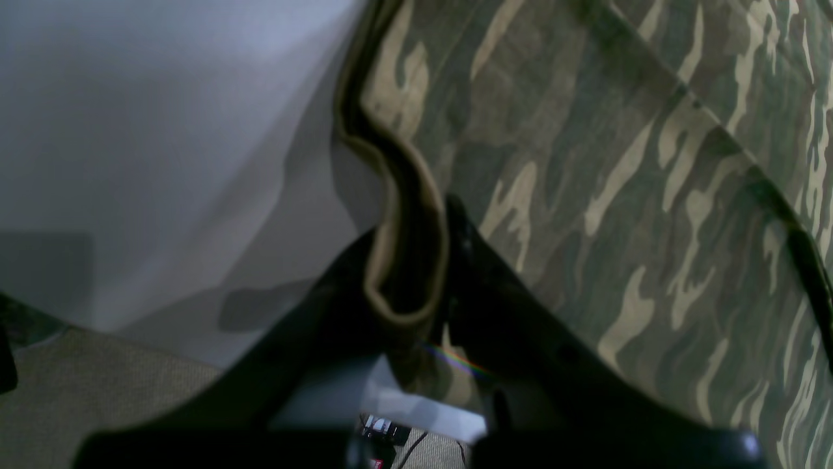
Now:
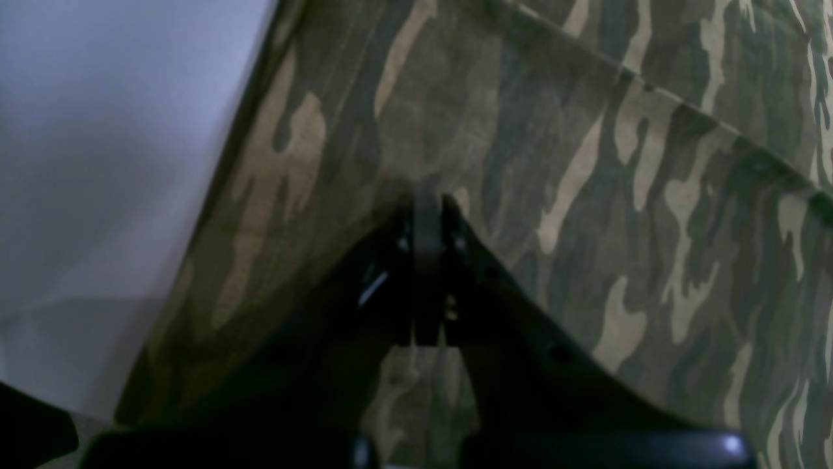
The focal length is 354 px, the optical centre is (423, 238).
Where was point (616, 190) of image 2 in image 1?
[652, 190]
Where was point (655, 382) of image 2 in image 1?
[651, 359]
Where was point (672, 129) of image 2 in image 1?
[703, 145]
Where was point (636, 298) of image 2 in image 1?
[649, 287]
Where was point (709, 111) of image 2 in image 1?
[732, 136]
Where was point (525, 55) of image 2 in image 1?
[603, 51]
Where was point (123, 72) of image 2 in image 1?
out of view
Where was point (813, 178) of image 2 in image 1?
[797, 210]
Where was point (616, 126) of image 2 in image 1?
[662, 133]
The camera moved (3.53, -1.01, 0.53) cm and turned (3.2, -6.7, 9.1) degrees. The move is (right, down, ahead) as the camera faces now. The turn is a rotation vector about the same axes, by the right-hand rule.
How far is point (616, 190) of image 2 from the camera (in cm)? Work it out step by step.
Match in image 1: (652, 190)
Lens distortion: small
Without the rotation = (652, 190) rotated by (-3.2, 6.7, -9.1) degrees = (703, 165)
Parallax in x = 703 - 616 = 87 px
Pixels from centre = 703 - 423 = 280 px
Depth = (focal length × move right - pixels from centre × move ahead) / parallax = (354 × 3.53 - 280 × 0.53) / 87 = (1249.62 - 148.4) / 87 = 1101.22 / 87 = 12.7 cm
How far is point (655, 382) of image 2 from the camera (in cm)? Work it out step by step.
Match in image 1: (651, 359)
Lens distortion: small
Without the rotation = (651, 359) rotated by (-3.2, 6.7, -9.1) degrees = (740, 348)
Parallax in x = 740 - 655 = 85 px
Pixels from centre = 740 - 423 = 317 px
Depth = (focal length × move right - pixels from centre × move ahead) / parallax = (354 × 3.53 - 317 × 0.53) / 85 = (1249.62 - 168.01) / 85 = 1081.61 / 85 = 12.7 cm
